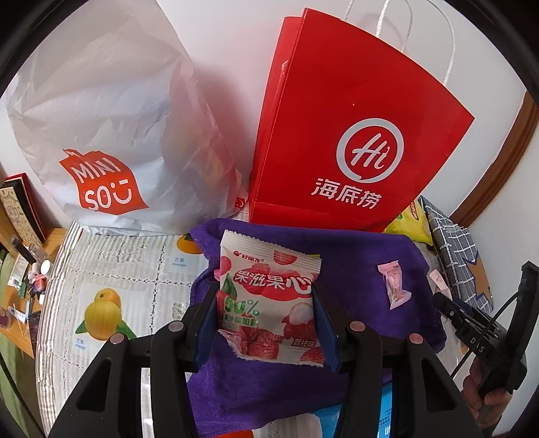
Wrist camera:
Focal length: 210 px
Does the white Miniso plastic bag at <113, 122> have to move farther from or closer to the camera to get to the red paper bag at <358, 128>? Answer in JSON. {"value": "farther"}
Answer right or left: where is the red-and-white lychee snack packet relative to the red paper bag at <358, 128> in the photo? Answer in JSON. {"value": "left"}
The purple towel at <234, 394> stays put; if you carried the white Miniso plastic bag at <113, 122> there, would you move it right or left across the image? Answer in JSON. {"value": "right"}
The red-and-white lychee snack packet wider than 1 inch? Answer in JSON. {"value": true}
